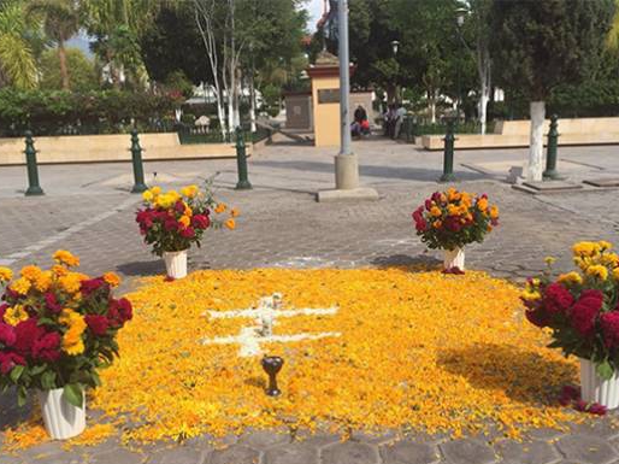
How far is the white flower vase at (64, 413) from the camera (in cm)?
363.1
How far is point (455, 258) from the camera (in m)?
6.76
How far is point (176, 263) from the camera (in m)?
6.82
